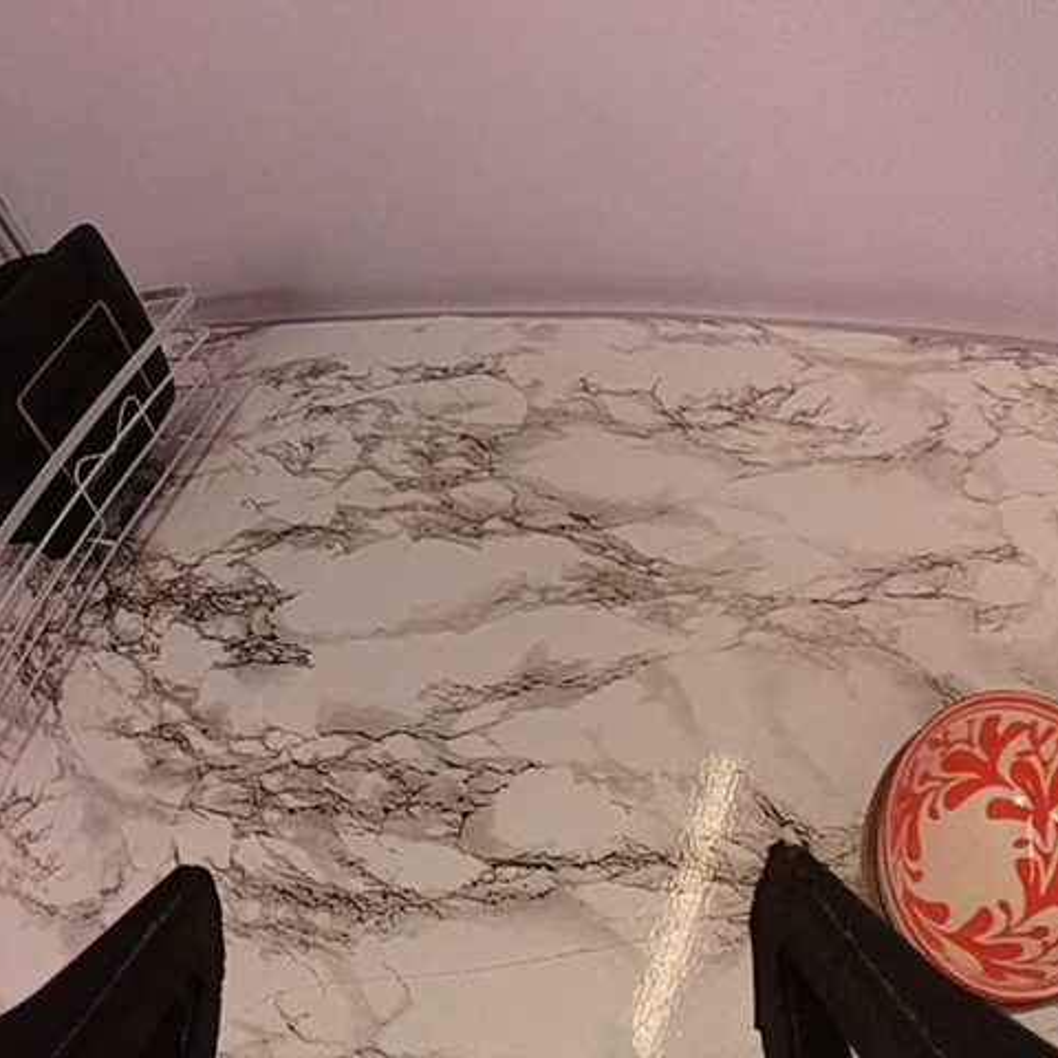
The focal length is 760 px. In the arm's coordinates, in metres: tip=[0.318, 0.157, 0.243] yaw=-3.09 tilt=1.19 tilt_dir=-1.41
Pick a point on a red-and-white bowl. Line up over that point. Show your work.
Red-and-white bowl: at (1012, 847)
Going straight down, the gripper lands at: (638, 1013)
Offset right in the picture ≈ 0.162 m
Offset up in the picture ≈ 0.031 m
Picture right, in the arm's axes = (cos(yaw), sin(yaw)) = (cos(-3.09), sin(-3.09)) = (-0.999, -0.052)
Picture up, in the arm's axes = (-sin(yaw), cos(yaw)) = (0.052, -0.999)
Move = offset right × picture right + offset up × picture up = 0.162 × (-0.999, -0.052) + 0.031 × (0.052, -0.999) = (-0.160, -0.039) m
New position = tip + move = (0.318, 0.157) + (-0.160, -0.039) = (0.158, 0.118) m
Length of the move = √((-0.160)² + (-0.039)²) = 0.165 m
Lined up already (within 0.02 m)? 0.165 ≥ 0.02, so no
